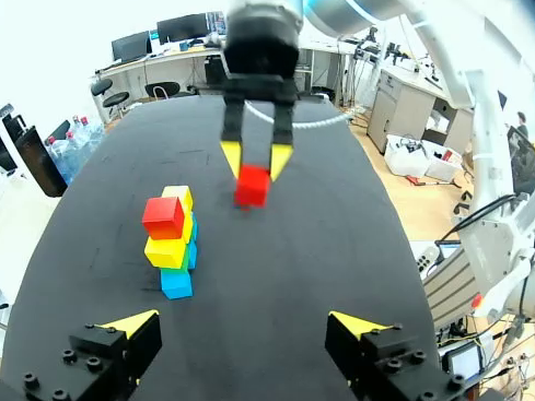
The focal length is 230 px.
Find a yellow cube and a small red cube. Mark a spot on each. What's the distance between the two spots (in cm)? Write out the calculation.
Yellow cube: pixel (164, 252), depth ≈ 20.6 cm
Small red cube: pixel (255, 177), depth ≈ 22.1 cm
Offset across the image ≈ 11.2 cm
Depth offset = 22.1 - 20.6 = 1.5 cm
Distance = √(offset across the image² + depth offset²) = √(11.2² + 1.5²) = 11.3 cm
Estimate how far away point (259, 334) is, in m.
0.240
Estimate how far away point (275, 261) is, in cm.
29.6
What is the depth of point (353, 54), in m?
1.673
